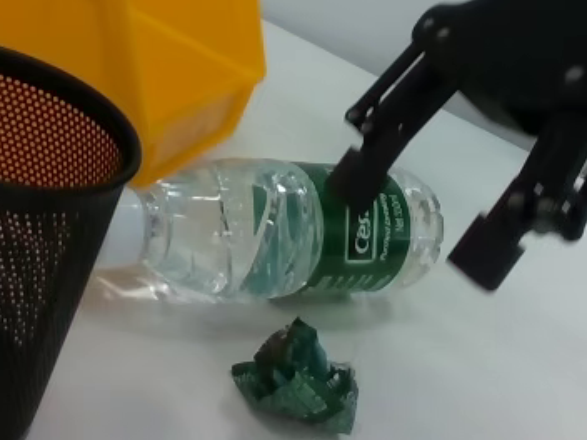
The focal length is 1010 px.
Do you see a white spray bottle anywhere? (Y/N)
N
i need the depth for pixel column 579, row 330
[cm] Leave out the unit.
55.6
At which pixel can you see the bottle, and how far away, in cm? If it isn't there, say "skip".
column 287, row 244, 41.8 centimetres
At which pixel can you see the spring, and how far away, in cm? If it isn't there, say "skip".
skip
what is distance between pixel column 137, row 404 and pixel column 192, row 140
[cm] Leave out the unit.
16.6
